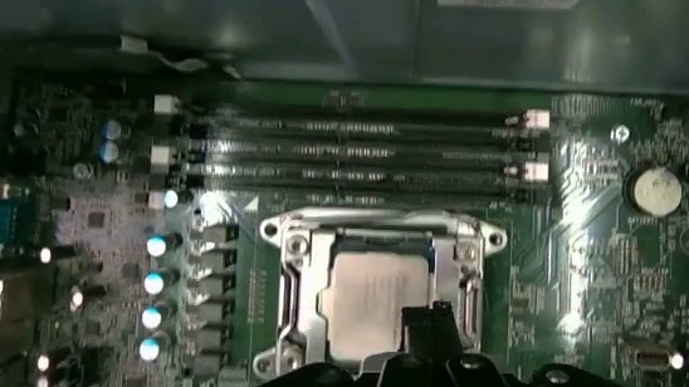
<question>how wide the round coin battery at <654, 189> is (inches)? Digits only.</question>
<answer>0.9</answer>
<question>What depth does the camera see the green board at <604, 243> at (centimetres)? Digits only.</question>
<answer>20.9</answer>
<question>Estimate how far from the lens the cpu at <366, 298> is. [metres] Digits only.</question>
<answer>0.200</answer>
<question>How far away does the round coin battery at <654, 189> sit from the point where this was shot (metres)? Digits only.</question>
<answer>0.205</answer>
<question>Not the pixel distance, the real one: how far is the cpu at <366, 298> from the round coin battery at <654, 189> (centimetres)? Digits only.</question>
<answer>12.6</answer>
